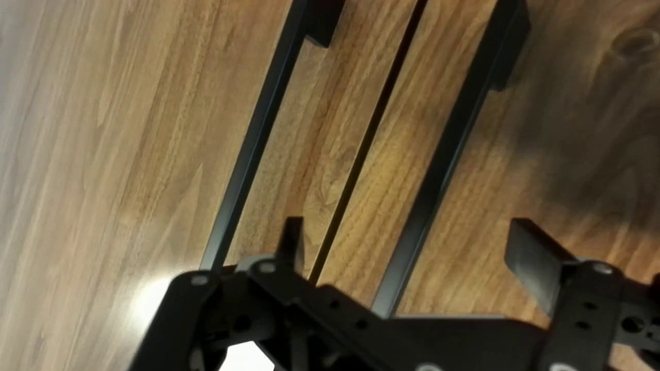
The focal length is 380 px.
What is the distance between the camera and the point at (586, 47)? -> It's about 16.9 centimeters away.
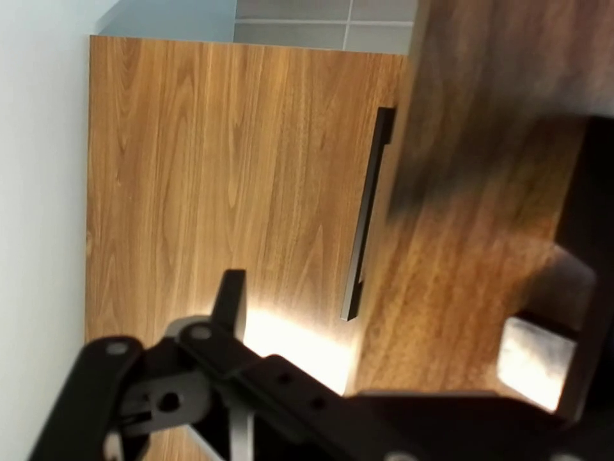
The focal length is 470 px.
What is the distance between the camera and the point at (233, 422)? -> It's about 9.4 centimeters away.
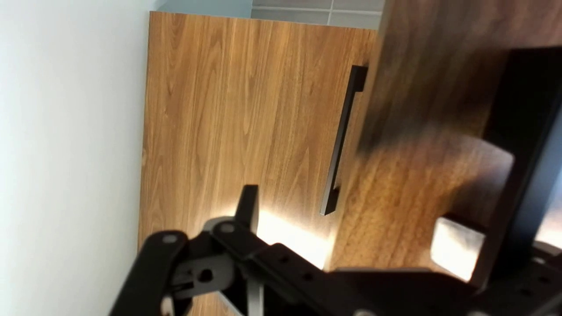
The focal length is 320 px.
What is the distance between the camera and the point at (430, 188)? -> It's about 13.3 centimeters away.
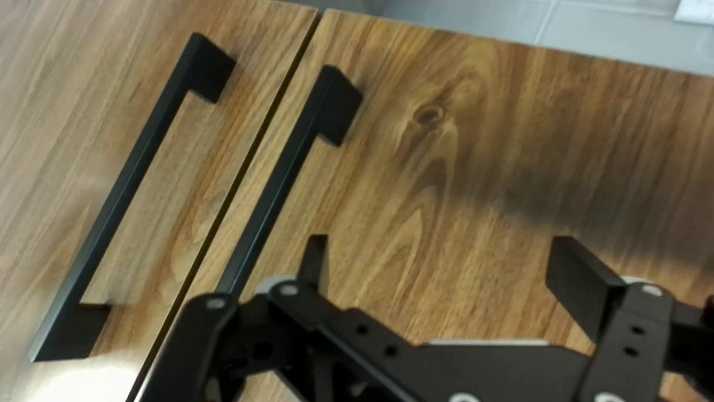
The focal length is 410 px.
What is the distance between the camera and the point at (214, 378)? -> It's about 8.2 centimeters away.
